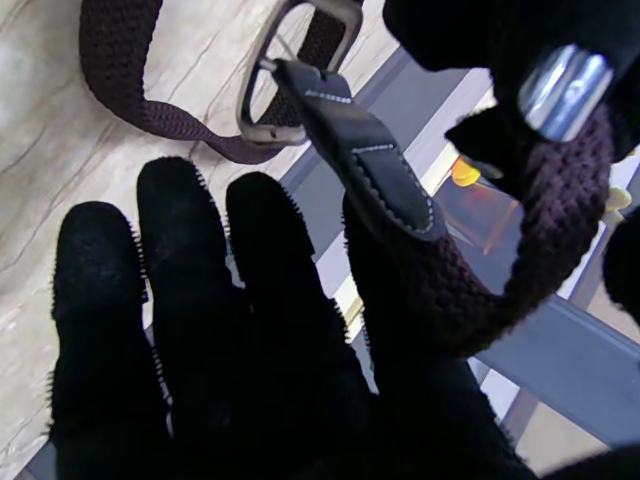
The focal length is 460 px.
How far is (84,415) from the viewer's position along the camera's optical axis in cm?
9.2

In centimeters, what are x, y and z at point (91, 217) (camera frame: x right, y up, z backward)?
(-5.0, 0.5, -10.2)

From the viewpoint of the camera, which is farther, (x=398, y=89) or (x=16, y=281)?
(x=398, y=89)

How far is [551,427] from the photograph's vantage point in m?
0.345

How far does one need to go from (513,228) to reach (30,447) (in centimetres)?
43.9

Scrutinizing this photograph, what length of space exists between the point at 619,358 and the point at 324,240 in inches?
10.45

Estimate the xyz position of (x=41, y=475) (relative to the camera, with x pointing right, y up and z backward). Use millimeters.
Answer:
(-218, -184, -374)

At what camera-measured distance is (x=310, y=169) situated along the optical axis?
0.473 m

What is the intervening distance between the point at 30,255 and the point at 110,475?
0.190 meters

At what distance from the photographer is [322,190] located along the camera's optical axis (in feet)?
1.512

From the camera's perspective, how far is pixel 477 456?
8.7 cm

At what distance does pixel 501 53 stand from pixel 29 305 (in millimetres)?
271

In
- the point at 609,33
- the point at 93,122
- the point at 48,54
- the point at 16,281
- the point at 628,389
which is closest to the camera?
the point at 609,33

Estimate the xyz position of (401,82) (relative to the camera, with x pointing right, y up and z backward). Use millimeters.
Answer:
(94, 181, -513)

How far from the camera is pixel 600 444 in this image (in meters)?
0.336

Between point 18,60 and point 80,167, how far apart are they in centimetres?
6.8

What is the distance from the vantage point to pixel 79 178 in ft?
0.756

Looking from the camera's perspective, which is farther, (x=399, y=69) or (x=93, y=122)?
(x=399, y=69)

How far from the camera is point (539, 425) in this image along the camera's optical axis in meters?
0.348

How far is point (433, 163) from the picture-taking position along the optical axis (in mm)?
458

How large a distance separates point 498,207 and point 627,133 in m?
0.333

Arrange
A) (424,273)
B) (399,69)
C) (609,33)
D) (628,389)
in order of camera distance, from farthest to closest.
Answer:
(399,69) > (628,389) > (424,273) > (609,33)

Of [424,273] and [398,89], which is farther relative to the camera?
[398,89]
